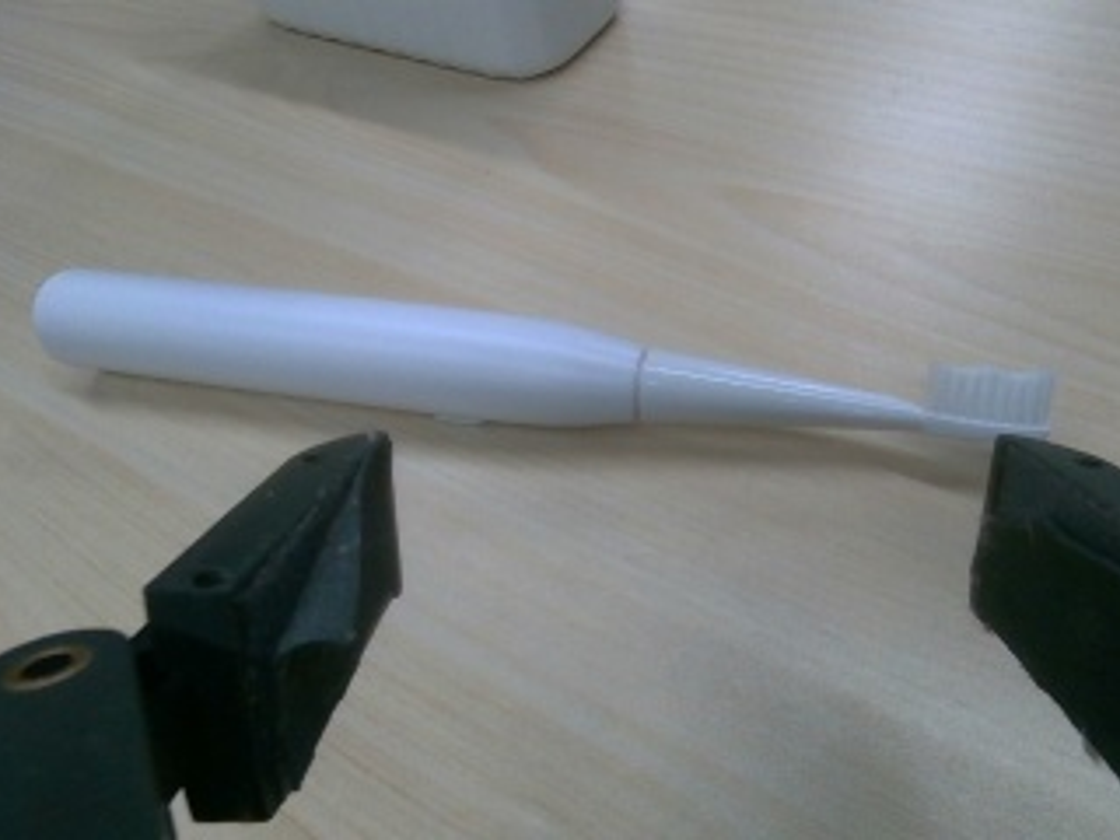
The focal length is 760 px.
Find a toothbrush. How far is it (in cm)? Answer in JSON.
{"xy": [470, 365], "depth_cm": 16.7}
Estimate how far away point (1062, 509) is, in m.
0.080
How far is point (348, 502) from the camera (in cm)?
8.2
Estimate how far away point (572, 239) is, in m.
0.215
